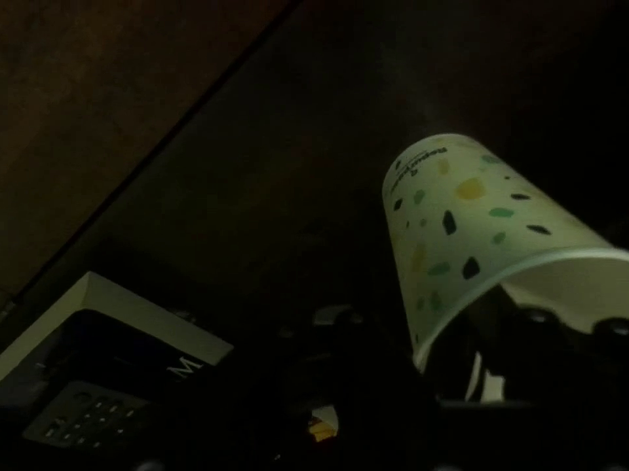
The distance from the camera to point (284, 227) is 26cm.
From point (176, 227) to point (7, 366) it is 12cm.
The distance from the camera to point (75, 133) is 21cm.
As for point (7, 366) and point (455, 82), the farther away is point (7, 366).
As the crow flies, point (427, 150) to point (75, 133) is 16cm.
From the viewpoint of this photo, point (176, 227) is 25cm away.
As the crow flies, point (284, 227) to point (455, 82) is 11cm.
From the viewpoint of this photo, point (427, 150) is 23cm away.
